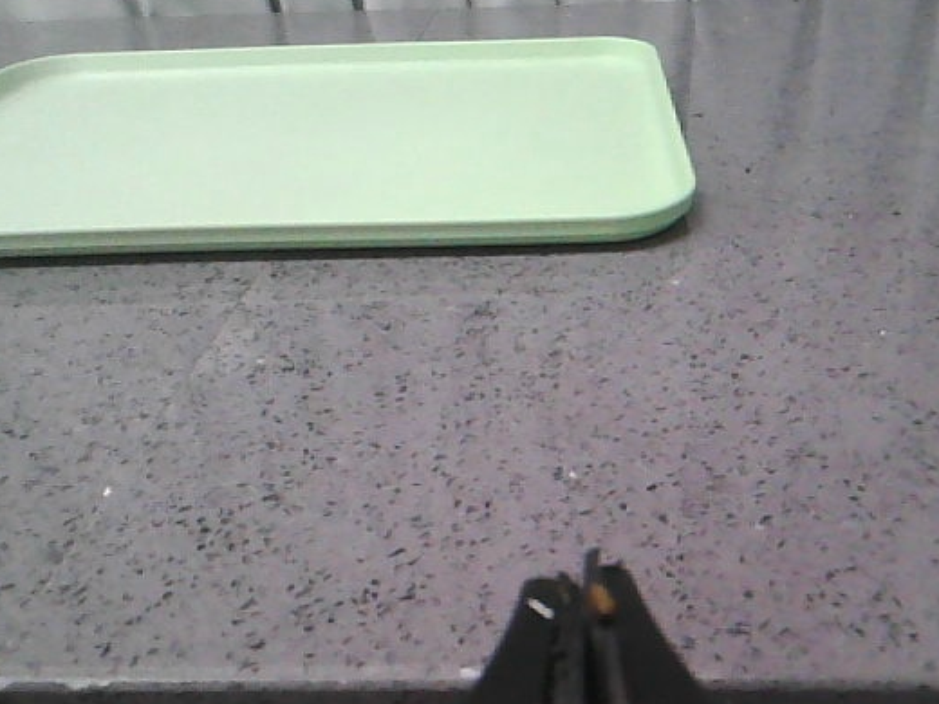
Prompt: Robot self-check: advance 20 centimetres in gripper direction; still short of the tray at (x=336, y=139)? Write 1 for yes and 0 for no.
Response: 1

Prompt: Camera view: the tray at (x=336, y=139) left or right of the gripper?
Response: left

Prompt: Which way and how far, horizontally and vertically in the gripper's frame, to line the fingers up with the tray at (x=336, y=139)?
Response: left: 11.3 centimetres, up: 3.8 centimetres

